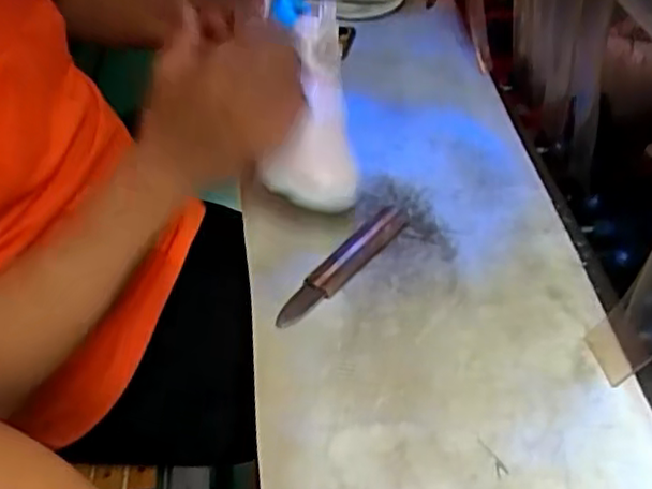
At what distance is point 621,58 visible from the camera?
74.7cm

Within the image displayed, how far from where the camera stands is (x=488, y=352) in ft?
1.87

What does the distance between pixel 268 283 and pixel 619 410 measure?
0.30 meters

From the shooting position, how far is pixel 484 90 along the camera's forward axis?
35.06 inches

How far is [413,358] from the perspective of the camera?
571mm

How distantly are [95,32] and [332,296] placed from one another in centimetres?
44.1

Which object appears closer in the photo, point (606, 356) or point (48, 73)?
point (606, 356)

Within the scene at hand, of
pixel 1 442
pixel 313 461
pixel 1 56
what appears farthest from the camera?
pixel 1 56

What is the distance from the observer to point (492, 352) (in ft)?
1.87

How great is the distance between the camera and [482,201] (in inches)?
27.70

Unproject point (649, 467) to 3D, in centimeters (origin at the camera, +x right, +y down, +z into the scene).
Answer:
(21.3, 14.7, 48.5)

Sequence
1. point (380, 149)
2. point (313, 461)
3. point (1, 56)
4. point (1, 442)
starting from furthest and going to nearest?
point (380, 149) → point (1, 56) → point (313, 461) → point (1, 442)

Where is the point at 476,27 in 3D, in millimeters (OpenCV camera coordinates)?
(177, -254, 881)

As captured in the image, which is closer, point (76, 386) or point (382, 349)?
point (382, 349)

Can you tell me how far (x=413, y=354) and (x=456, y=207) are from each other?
187 mm

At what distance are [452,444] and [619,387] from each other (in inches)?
5.24

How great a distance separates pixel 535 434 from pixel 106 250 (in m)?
0.35

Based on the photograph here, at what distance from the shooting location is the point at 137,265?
596 mm

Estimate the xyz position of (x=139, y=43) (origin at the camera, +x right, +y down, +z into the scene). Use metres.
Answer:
(-0.200, -0.216, 0.817)

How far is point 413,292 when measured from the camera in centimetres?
62.9

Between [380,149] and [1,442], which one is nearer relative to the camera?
[1,442]

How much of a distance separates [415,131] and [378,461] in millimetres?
423

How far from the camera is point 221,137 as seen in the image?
0.65m
